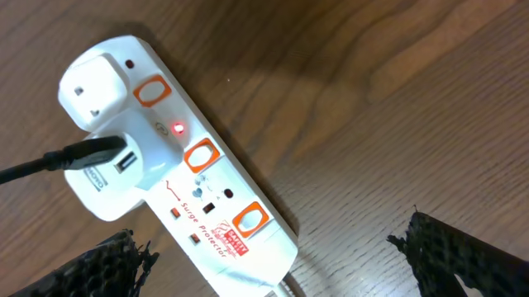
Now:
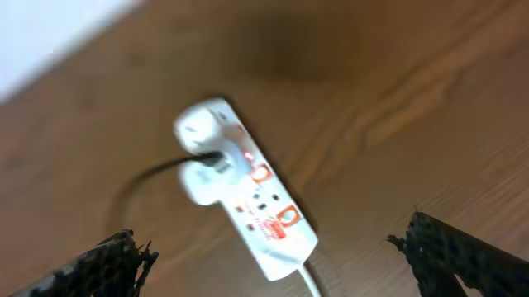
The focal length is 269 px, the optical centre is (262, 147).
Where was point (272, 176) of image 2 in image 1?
[221, 159]
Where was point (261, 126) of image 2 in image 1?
[201, 75]
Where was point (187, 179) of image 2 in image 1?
[73, 182]
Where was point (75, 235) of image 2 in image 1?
out of view
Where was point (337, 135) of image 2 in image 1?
[324, 82]
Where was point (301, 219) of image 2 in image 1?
[270, 222]
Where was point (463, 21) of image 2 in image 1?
out of view
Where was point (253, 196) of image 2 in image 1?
[193, 193]
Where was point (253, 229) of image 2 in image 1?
[199, 242]
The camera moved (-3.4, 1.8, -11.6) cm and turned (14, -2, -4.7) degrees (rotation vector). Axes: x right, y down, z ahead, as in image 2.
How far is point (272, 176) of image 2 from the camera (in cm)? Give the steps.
Match in image 1: (221, 159)
Lens distortion: small
Corrected for the turn = (221, 159) rotated by (-14, 2, 4.7) degrees = (225, 223)
Shift in x = 225 − 272 = -47 px
Pixels from centre = 225 − 262 = -37 px
Depth = (focal length × move right − pixels from centre × move ahead) / shift = (269 × (-3.4) − (-37) × (-11.6)) / (-47) = (-914.6 − 429.2) / (-47) = -1343.8 / (-47) = 28.6 cm
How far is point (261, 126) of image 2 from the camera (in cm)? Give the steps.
Match in image 1: (201, 75)
Lens distortion: small
Corrected for the turn = (201, 75) rotated by (-14, 2, 4.7) degrees = (216, 138)
Shift in x = 216 − 261 = -45 px
Pixels from centre = 216 − 262 = -46 px
Depth = (focal length × move right − pixels from centre × move ahead) / shift = (269 × (-3.4) − (-46) × (-11.6)) / (-45) = (-914.6 − 533.6) / (-45) = -1448.2 / (-45) = 32.2 cm
